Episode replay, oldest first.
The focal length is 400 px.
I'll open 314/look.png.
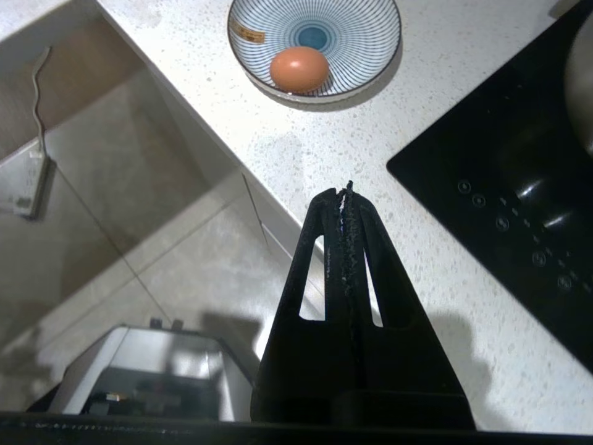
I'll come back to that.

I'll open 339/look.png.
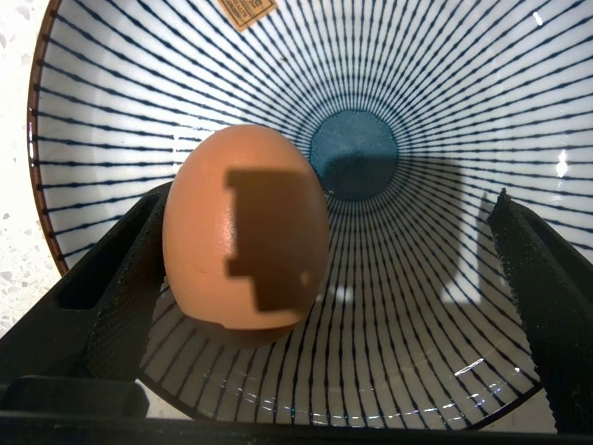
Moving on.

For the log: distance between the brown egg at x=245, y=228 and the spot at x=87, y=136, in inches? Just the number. 2.3
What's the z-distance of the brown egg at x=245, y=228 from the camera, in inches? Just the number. 3.4
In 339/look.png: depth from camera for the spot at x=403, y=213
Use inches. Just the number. 5.4
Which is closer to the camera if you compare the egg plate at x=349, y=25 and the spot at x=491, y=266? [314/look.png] spot at x=491, y=266
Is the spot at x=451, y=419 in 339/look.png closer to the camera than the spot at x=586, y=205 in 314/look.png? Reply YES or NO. YES
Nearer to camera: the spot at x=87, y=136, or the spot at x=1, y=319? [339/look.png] spot at x=87, y=136
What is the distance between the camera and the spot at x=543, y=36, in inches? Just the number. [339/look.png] 4.9
